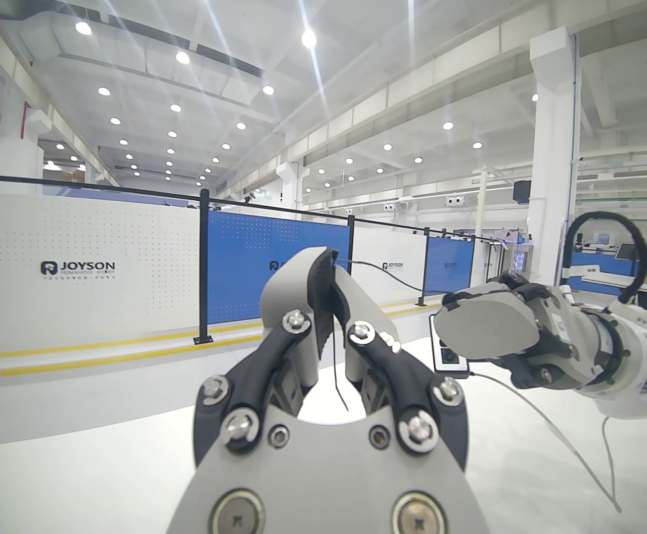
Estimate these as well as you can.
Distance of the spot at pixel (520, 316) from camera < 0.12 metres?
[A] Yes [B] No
B
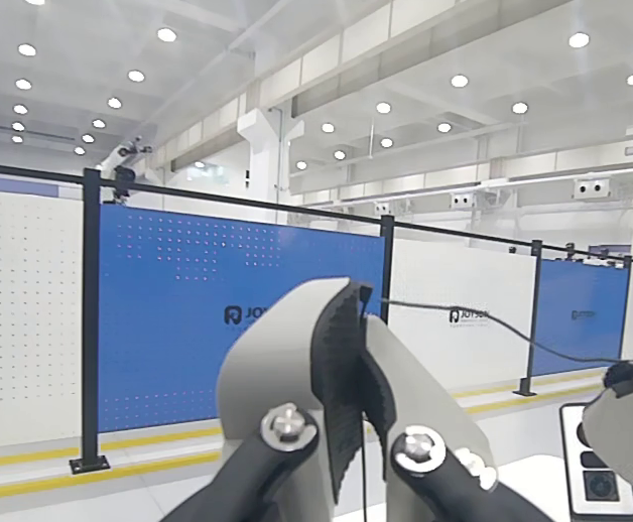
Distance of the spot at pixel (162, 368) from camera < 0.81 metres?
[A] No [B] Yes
A
